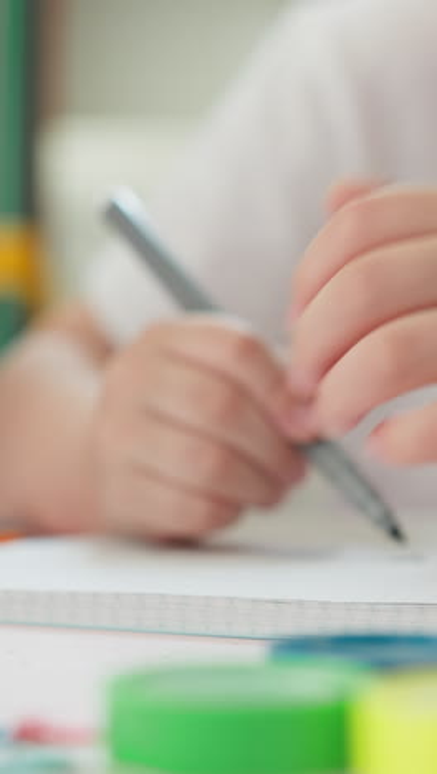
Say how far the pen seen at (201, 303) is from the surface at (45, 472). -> Around 3.3 inches
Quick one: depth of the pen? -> Around 22.5 inches
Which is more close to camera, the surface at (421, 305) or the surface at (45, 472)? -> The surface at (421, 305)
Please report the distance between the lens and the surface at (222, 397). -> Around 20.6 inches
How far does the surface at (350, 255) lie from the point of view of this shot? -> Around 17.1 inches
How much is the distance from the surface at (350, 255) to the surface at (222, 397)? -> Around 3.9 inches
